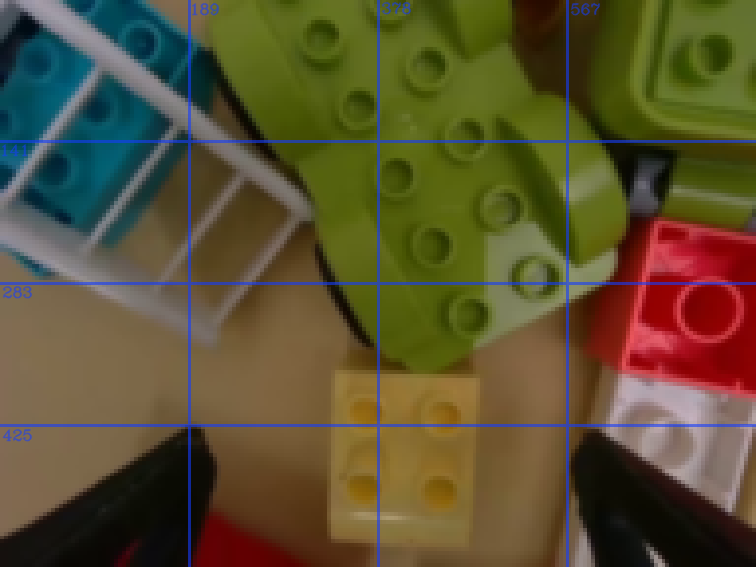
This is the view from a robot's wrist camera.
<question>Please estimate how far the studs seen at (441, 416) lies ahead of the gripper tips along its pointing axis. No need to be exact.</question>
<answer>10 mm</answer>
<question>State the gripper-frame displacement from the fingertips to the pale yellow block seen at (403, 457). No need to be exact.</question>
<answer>right 3 mm, down 7 mm, forward 6 mm</answer>
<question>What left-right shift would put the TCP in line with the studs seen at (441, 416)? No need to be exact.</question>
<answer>right 11 mm</answer>
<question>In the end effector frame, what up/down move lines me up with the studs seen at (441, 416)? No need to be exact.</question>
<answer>up 2 mm</answer>
